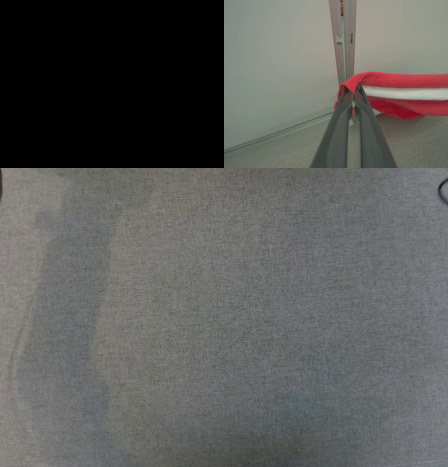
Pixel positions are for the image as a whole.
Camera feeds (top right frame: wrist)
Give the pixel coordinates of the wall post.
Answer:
(343, 46)

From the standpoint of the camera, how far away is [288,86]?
16.72 inches

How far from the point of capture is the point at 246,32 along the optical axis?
0.288m

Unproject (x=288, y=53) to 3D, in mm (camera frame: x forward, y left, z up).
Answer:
(347, 139, 90)

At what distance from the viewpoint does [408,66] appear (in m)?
0.518

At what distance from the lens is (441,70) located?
2.004 feet

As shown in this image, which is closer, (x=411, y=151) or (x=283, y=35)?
(x=411, y=151)

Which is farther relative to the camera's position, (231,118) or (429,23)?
(231,118)

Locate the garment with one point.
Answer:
(422, 80)

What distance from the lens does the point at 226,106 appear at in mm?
415

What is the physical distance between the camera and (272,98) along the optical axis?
441 mm

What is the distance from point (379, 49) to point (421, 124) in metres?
0.288

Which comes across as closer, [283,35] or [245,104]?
[283,35]

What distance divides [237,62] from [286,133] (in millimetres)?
380

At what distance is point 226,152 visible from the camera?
53.3 centimetres

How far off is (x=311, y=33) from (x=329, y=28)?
0.174ft

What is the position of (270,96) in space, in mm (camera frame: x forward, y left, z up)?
(434, 232, -45)

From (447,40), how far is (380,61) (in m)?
0.356

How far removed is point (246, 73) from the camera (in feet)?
1.163
